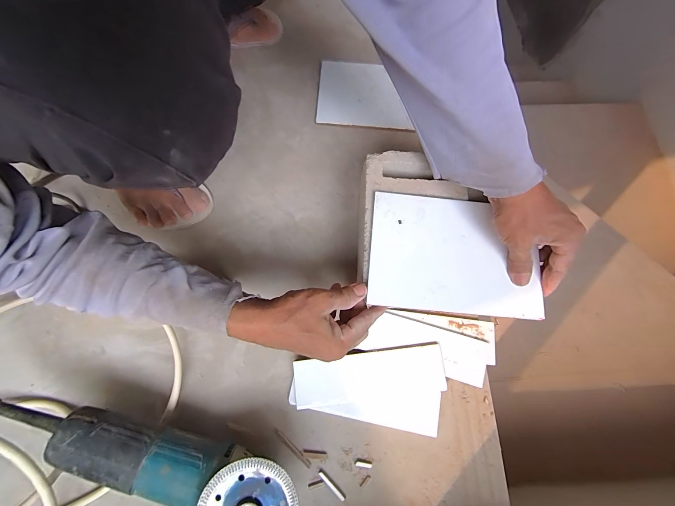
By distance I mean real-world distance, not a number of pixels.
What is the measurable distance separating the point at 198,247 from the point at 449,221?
0.36 meters

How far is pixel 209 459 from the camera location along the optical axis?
31.6 centimetres

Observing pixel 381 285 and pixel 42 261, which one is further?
pixel 381 285

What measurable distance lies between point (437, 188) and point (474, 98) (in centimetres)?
12.7

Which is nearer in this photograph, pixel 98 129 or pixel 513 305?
pixel 98 129

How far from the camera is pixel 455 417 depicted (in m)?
0.39

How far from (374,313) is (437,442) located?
0.693 ft

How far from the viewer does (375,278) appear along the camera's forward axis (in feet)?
1.10

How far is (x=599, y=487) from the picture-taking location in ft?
1.67

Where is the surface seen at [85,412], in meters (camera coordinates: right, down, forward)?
(-0.273, 0.173, 0.317)

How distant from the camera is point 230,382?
15.49 inches

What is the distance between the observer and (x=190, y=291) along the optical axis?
26.8 centimetres

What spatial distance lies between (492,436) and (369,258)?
289 millimetres

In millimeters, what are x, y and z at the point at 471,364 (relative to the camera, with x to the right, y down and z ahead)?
(182, 152, 397)

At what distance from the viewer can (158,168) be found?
157 mm

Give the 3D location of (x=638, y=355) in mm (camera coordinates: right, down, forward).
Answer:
(584, 199, 567)

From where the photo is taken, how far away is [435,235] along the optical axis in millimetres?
351

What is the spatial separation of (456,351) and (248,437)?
0.29 metres

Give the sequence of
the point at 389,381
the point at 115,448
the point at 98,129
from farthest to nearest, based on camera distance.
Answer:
the point at 389,381 > the point at 115,448 > the point at 98,129

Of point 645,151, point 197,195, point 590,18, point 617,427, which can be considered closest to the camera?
point 197,195

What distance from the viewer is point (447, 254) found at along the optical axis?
13.59 inches

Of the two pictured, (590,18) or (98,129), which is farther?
(590,18)

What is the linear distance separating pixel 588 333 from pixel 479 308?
41.5 centimetres
